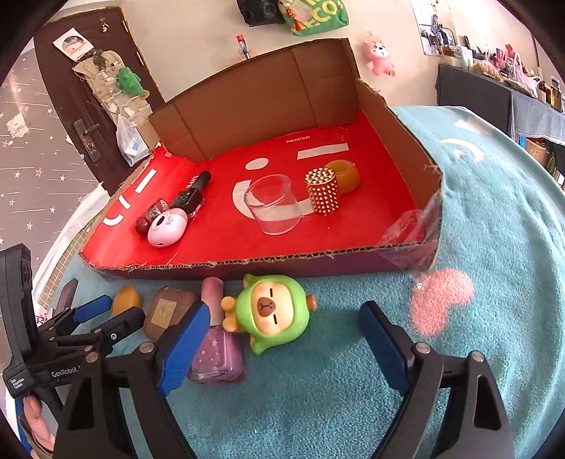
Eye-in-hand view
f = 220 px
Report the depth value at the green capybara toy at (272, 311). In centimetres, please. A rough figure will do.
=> Approximately 10 cm.
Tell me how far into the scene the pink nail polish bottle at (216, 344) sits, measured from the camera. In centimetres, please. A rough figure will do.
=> The depth is 11 cm.
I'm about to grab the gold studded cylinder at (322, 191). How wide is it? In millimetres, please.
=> It's about 24 mm across.
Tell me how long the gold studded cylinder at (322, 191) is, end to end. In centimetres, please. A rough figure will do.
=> Roughly 4 cm at its longest.
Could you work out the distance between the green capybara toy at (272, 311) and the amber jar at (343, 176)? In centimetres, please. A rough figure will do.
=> About 13 cm.
